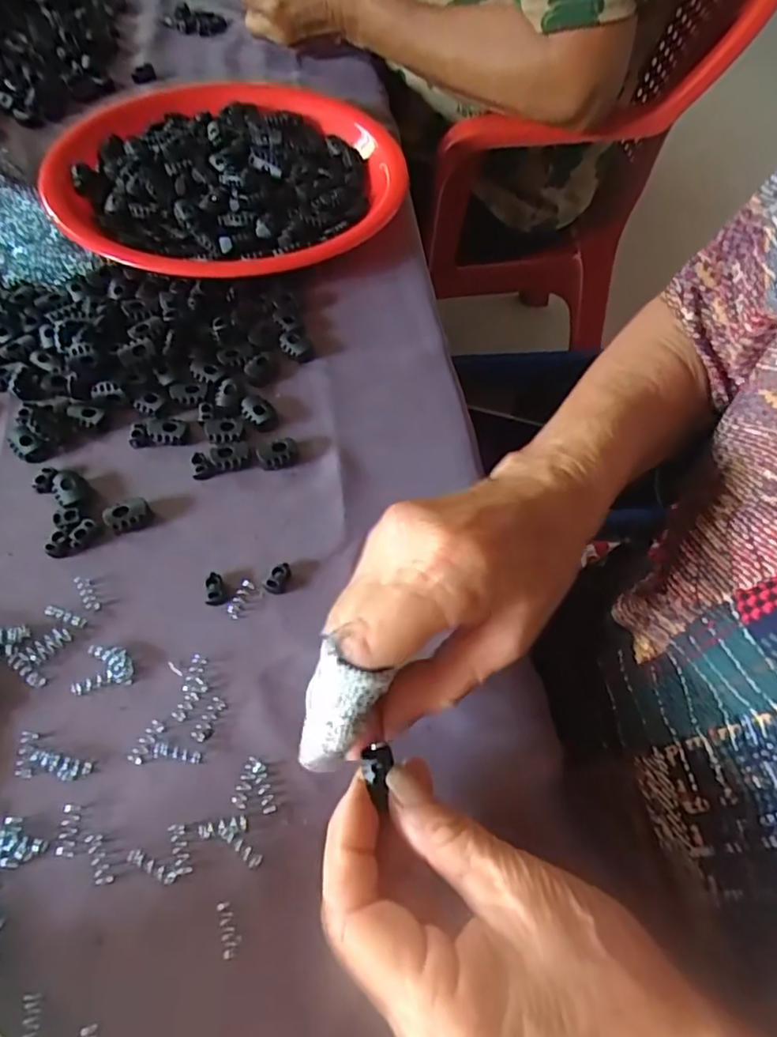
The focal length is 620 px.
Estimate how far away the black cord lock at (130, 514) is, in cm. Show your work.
Opposite edges: (104, 524), (150, 508)
Actual span ≈ 2.5 cm
Apparent span = √((150 - 104)² + (524 - 508)²) = 49 px
Depth = focal length × actual span / apparent span = 620 × 2.5 / 49 = 31.6 cm
